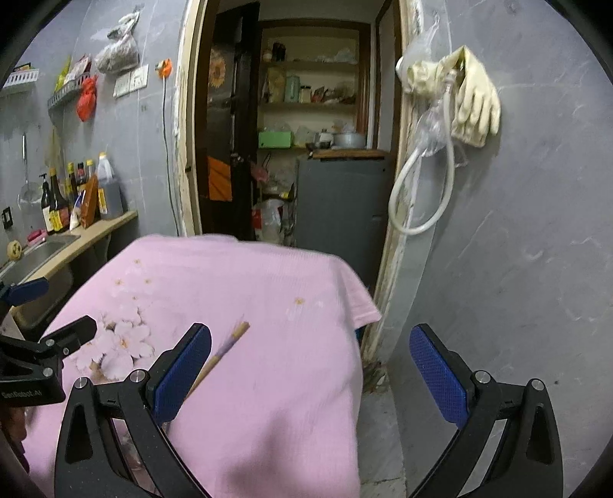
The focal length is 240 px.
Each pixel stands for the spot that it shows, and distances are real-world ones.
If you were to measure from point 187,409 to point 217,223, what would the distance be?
1.471 m

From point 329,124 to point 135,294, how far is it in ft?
6.149

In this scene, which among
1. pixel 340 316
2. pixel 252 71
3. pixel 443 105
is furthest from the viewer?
pixel 252 71

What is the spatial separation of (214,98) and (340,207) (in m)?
1.079

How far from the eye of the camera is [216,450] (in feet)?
0.463

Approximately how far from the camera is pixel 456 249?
551mm

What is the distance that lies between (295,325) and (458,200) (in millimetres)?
550

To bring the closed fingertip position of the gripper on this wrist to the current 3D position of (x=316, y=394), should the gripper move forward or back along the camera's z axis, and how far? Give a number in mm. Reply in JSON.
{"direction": "forward", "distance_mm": 74}

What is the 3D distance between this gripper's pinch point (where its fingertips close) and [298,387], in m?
0.122

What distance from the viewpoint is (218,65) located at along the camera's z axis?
3.387 ft

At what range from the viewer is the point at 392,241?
2.453 ft

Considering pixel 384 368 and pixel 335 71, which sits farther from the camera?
pixel 335 71

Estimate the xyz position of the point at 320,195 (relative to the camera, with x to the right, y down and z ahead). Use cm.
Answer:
(5.8, -28.2, 101.8)

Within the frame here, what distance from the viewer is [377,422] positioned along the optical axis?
79.8 cm

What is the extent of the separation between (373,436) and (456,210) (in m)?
0.891

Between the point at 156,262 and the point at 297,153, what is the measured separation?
1678 mm

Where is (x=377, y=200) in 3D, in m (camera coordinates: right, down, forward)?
(0.322, -0.273, 1.041)

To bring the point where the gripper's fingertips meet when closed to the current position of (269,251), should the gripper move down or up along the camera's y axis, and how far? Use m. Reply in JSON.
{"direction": "up", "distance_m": 0.051}

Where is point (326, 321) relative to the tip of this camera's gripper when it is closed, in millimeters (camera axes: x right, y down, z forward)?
(23, 45, 168)

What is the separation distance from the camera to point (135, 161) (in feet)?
2.010

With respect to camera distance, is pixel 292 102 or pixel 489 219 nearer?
pixel 489 219

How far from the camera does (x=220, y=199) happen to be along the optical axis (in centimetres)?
146.1

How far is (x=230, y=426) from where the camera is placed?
0.166 meters

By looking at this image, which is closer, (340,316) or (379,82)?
(340,316)

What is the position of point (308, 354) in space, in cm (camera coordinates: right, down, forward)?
(0.0, 10.7, 25.0)

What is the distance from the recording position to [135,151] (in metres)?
0.594

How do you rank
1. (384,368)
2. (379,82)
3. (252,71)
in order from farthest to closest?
(379,82) → (252,71) → (384,368)
